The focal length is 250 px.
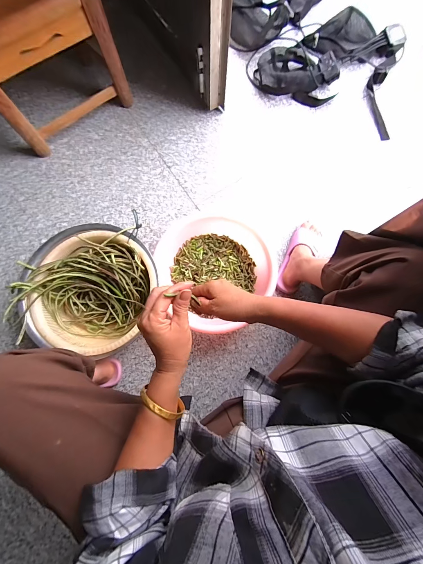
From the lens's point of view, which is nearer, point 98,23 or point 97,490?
point 97,490

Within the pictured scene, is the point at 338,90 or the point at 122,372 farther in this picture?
the point at 338,90

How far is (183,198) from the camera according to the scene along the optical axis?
81.3 cm

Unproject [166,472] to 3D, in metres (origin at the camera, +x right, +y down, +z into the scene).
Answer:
(-0.052, 0.220, 0.292)

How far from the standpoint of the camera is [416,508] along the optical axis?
0.183 m

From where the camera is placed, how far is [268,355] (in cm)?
71.9

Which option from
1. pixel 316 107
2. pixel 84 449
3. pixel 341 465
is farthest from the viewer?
pixel 316 107

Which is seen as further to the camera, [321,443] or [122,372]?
[122,372]

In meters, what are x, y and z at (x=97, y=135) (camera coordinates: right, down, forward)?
(-0.387, -0.499, 0.863)

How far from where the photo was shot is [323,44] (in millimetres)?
957

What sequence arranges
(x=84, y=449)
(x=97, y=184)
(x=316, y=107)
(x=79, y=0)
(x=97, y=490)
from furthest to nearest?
(x=316, y=107)
(x=97, y=184)
(x=79, y=0)
(x=84, y=449)
(x=97, y=490)

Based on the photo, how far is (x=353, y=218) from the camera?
75.0 cm

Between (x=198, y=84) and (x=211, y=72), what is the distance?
105 mm

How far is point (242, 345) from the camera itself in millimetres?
718

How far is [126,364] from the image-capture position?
70.8 centimetres

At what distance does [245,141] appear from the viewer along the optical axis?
890 millimetres

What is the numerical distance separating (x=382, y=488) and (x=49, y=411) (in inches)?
13.63

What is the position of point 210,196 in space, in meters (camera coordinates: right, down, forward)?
(-0.005, -0.277, 0.818)

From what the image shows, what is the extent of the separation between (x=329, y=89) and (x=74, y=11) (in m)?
0.836

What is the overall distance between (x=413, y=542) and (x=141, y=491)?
24.1cm

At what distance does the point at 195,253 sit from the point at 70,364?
44.8cm

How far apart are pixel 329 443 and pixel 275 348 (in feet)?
1.613

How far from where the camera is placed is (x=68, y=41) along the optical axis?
0.660 metres
